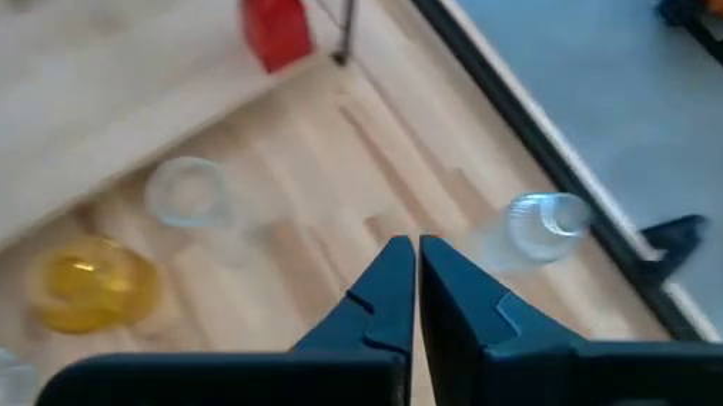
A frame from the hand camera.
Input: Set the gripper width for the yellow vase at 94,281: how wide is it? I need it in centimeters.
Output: 6.9 cm
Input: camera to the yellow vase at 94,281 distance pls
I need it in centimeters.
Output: 32.6 cm
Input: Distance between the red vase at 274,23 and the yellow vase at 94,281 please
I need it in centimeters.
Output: 23.9 cm
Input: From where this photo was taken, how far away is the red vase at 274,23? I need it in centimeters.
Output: 38.5 cm
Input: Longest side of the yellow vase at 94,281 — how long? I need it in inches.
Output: 3.9 in
